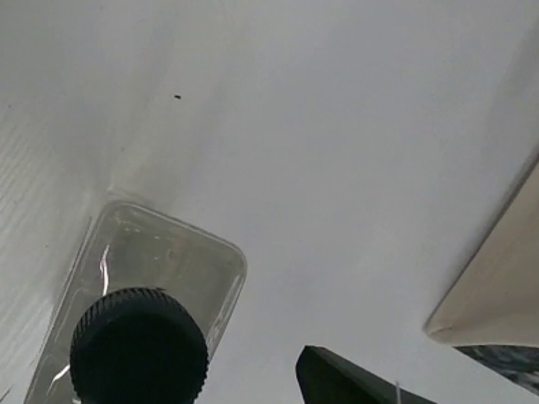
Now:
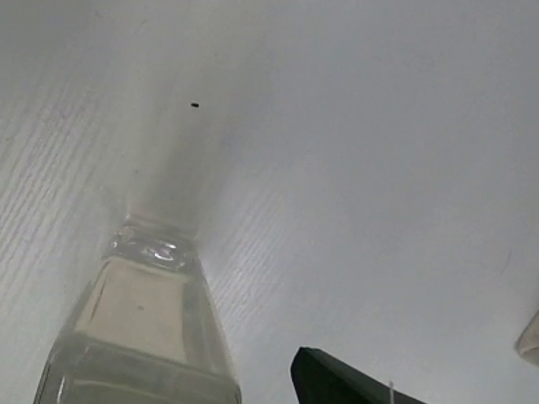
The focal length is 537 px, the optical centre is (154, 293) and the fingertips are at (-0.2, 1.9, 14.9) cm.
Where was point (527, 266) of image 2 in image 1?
[434, 261]
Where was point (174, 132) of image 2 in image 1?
[158, 118]
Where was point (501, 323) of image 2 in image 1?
[413, 308]
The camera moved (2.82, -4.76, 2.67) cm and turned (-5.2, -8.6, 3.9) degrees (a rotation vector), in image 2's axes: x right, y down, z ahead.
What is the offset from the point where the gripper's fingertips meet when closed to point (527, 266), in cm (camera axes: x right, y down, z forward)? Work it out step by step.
In image 1: (434, 261)
Lens distortion: small
Without the rotation = (434, 261) rotated by (5.2, 8.6, -3.9) degrees = (545, 182)
Shift in y = 182 - 266 = -84 px
Pixels from centre = 182 - 293 = -111 px
Depth = (focal length * move down - pixels from centre * move ahead) / shift = (537 * (-4.76) - (-111) * 2.67) / (-84) = (-2556.12 - (-296.37)) / (-84) = -2259.75 / (-84) = 26.9 cm
Right of the camera ~ 19.0 cm
Down from the camera ~ -1.4 cm
From the fingertips = (right, down, depth) - fingertips = (19.0, -1.4, 26.9) - (-0.2, 1.9, 14.9) = (19.2, -3.3, 12.0) cm
Is that point where the fingertips would close? no
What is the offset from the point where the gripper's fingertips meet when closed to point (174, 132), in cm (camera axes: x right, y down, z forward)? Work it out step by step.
In image 1: (158, 118)
Lens distortion: small
Without the rotation = (158, 118) rotated by (5.2, 8.6, -3.9) degrees = (227, 57)
Shift in y = 57 - 132 = -75 px
Pixels from centre = 57 - 293 = -236 px
Depth = (focal length * move down - pixels from centre * move ahead) / shift = (537 * (-4.76) - (-236) * 2.67) / (-75) = (-2556.12 - (-630.12)) / (-75) = -1926 / (-75) = 25.7 cm
Right of the camera = (x - centre x) * depth / focal length = (174 - 154) * 25.7 / 537 = 1.0 cm
Down from the camera = (y - centre y) * depth / focal length = (132 - 293) * 25.7 / 537 = -7.7 cm
From the fingertips = (right, down, depth) - fingertips = (1.0, -7.7, 25.7) - (-0.2, 1.9, 14.9) = (1.2, -9.6, 10.8) cm
Is that point where the fingertips would close? no
